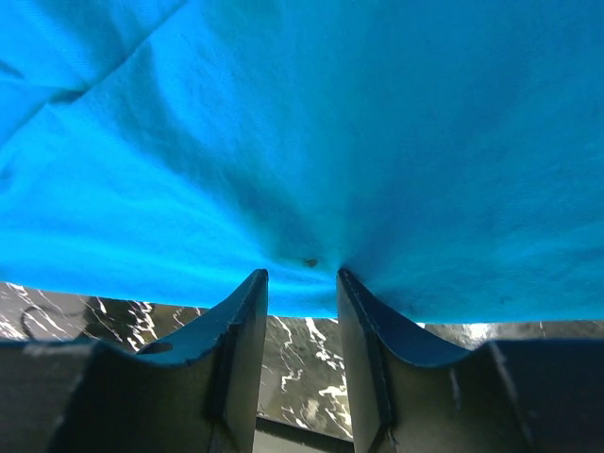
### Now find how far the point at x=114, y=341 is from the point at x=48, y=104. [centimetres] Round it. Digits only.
23

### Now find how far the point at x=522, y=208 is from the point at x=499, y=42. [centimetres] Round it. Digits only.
5

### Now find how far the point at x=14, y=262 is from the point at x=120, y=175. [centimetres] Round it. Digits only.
16

